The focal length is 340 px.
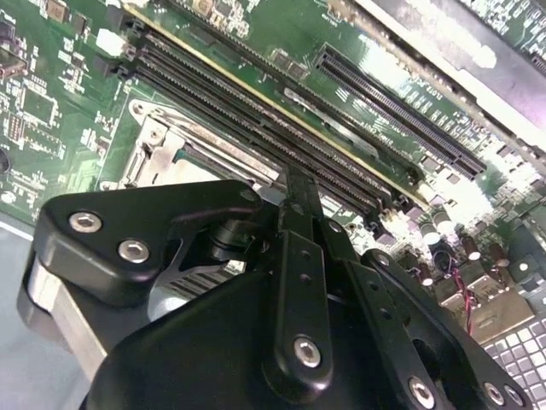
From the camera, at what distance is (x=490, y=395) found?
7.6 centimetres

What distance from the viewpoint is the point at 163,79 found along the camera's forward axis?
0.151 metres

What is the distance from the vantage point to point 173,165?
17.2cm

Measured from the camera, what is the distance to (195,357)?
0.195ft

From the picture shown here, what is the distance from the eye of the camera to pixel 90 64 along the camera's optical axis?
0.154 metres

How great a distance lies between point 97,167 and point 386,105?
154 millimetres

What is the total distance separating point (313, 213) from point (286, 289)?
2.48 inches

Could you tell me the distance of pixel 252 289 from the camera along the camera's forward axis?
0.265 feet

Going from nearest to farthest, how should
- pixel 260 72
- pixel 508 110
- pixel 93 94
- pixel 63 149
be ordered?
pixel 508 110 < pixel 260 72 < pixel 93 94 < pixel 63 149

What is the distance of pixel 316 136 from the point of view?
15.5 cm

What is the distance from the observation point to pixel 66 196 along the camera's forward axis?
0.241 ft

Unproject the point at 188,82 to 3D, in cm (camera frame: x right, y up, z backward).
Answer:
(-3.7, 5.4, -15.0)

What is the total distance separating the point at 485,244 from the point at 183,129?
0.566 ft

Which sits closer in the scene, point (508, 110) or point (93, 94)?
point (508, 110)

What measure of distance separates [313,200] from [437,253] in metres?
0.086

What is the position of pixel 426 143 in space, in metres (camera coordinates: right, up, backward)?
(0.068, 0.026, -0.146)

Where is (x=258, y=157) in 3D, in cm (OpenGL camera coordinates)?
(-0.7, 2.3, -17.2)

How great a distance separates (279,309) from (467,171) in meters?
0.125

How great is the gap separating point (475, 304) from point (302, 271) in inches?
6.16

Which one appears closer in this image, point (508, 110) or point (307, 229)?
point (508, 110)

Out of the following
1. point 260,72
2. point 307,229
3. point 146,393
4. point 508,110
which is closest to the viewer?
point 146,393

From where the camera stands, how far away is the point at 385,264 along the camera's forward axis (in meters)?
0.116

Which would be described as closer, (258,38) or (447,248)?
(258,38)
